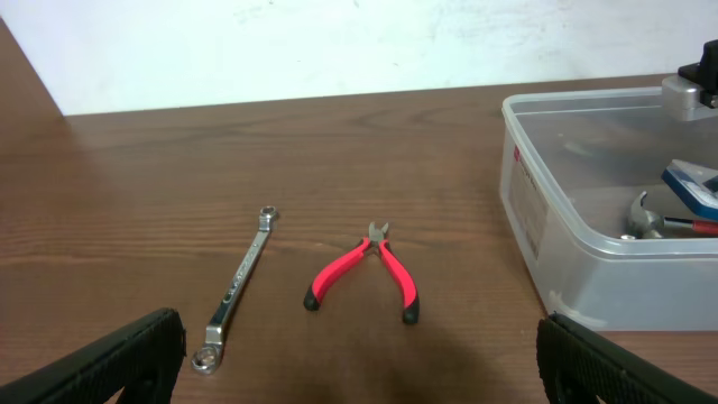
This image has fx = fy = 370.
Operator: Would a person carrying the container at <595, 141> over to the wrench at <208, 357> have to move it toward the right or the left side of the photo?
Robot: Left.
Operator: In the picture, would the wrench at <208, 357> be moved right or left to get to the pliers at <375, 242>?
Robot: Right.
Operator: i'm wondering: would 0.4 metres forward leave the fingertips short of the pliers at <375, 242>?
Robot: No.
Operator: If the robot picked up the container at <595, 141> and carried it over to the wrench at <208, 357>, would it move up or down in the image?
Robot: Down.
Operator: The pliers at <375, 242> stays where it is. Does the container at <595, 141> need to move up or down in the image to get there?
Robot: Down.
